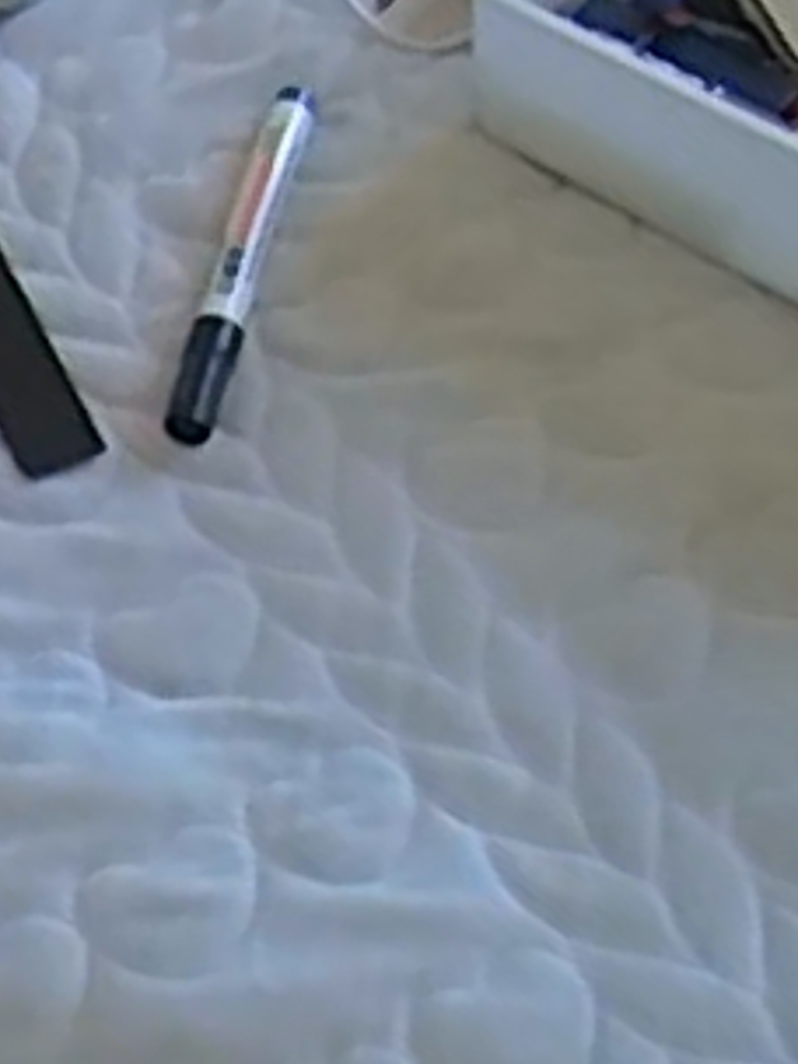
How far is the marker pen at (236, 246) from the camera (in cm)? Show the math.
Opposite edges: (298, 88), (179, 445)
Physical size across the line of sight ≈ 11.1 cm
Size in the image = √((298 - 179)² + (445 - 88)²) = 376 px
Focal length ≈ 1980 px
Depth = focal length × physical size / size in the image = 1980 × 11.1 / 376 = 58.5 cm
